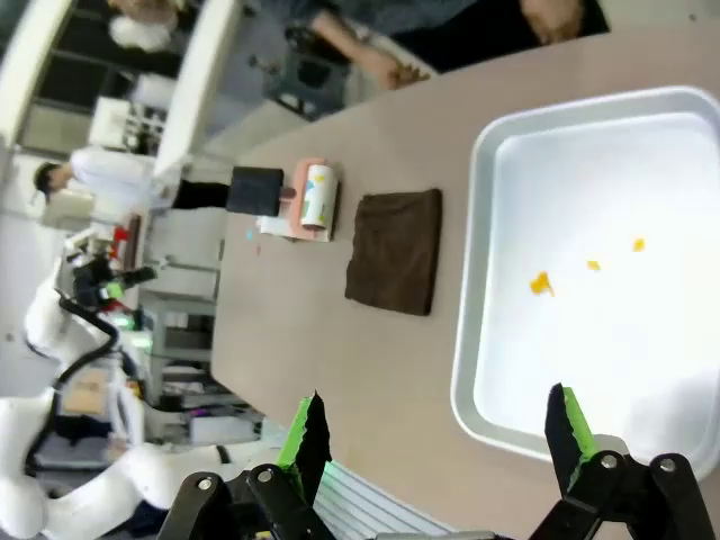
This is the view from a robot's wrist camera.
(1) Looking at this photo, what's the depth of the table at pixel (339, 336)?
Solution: ~24.8 in
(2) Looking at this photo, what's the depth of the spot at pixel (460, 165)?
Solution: ~19.2 in
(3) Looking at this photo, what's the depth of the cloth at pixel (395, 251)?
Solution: ~21.7 in
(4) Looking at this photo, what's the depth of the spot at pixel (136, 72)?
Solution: ~211.1 in
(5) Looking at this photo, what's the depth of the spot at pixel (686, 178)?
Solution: ~11.0 in
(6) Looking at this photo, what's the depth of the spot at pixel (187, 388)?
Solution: ~86.8 in
